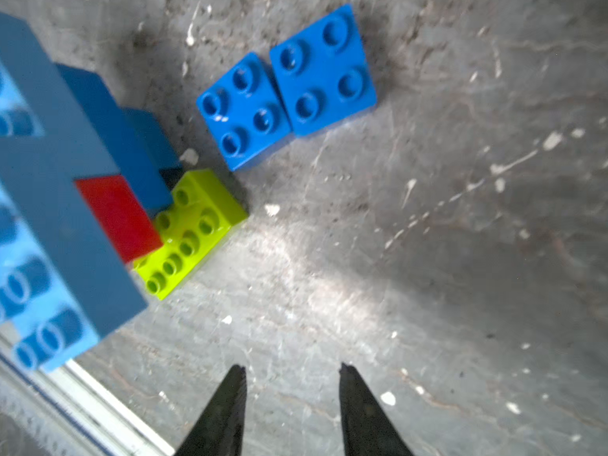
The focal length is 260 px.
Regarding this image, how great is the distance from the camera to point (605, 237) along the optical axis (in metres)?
0.102

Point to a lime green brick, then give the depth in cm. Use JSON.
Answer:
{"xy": [194, 230], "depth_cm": 12.4}

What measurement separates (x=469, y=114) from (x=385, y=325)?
94 millimetres

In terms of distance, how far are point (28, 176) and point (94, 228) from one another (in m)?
0.021

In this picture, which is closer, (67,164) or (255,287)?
(67,164)

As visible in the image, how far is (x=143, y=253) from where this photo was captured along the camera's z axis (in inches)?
3.86

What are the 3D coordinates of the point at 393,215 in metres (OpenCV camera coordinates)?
(0.040, -0.005, 0.119)

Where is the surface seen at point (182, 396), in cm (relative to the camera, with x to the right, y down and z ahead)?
(-8.6, 11.0, 18.4)

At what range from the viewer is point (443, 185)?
11.1 centimetres

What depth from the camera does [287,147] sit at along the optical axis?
0.123 m

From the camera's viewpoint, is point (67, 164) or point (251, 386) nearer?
point (67, 164)

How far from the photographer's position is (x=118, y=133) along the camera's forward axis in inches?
4.44

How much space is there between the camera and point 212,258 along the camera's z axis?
0.149m

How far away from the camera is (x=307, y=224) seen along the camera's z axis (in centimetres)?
13.0

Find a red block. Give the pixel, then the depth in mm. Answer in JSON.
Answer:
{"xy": [116, 214], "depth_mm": 95}

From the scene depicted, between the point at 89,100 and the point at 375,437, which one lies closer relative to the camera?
the point at 375,437

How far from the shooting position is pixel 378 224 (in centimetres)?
12.2

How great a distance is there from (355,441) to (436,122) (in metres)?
0.107

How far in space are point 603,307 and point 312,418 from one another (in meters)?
0.147
